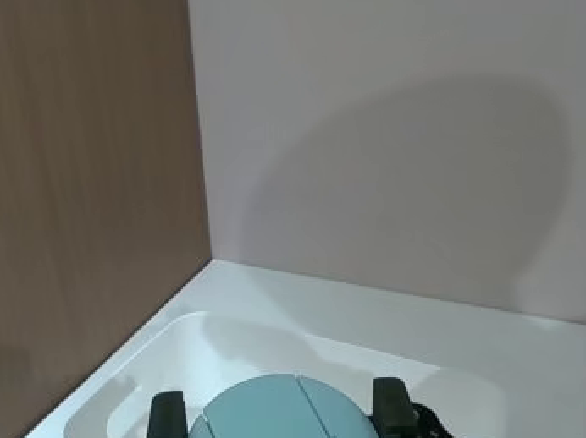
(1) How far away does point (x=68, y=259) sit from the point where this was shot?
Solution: 68.0 cm from the camera.
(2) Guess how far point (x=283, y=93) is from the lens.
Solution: 81.4 cm or so.
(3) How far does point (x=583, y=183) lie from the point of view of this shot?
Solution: About 73.1 cm.
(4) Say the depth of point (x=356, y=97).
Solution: It's 78.1 cm away.
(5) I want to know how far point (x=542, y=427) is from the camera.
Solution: Depth: 66.2 cm.
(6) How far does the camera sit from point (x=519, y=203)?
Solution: It's 76.7 cm away.
